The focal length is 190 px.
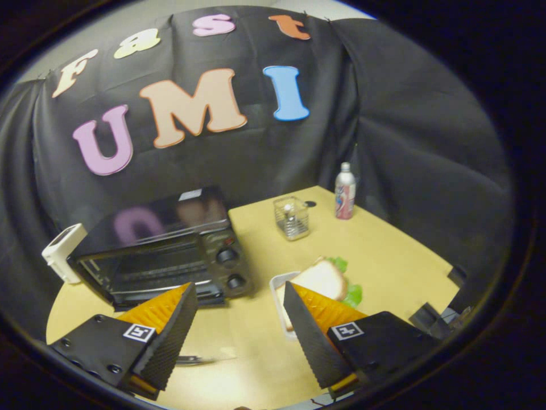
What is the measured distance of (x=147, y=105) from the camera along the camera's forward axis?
0.481 meters

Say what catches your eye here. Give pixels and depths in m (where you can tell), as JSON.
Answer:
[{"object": "bottle", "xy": [344, 191], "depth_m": 0.541}, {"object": "white tray", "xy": [276, 283], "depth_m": 0.323}, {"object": "wooden table", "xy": [388, 256], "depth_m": 0.391}, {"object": "small clear container", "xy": [291, 217]}, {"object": "black toaster oven", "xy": [163, 250]}, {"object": "flat metal utensil", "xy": [200, 359]}]

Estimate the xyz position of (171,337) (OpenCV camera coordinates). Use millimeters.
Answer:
(-48, 78, 60)

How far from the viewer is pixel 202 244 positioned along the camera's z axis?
9.53 inches

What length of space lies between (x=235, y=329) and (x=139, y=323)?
0.253m

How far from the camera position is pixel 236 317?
272mm

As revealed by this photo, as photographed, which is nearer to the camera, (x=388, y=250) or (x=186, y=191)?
(x=388, y=250)

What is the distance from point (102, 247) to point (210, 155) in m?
0.577

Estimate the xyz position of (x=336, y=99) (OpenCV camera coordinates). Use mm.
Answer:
(329, -576, 729)

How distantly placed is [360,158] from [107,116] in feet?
4.028

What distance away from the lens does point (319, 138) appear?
0.802 meters

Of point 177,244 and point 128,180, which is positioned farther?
point 128,180

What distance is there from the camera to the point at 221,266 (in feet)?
0.878

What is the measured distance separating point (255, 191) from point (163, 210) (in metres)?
0.533

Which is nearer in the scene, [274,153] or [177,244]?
[177,244]

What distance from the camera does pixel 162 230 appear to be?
24.4 cm

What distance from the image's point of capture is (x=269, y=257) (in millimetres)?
440

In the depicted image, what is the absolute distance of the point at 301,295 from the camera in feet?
0.374
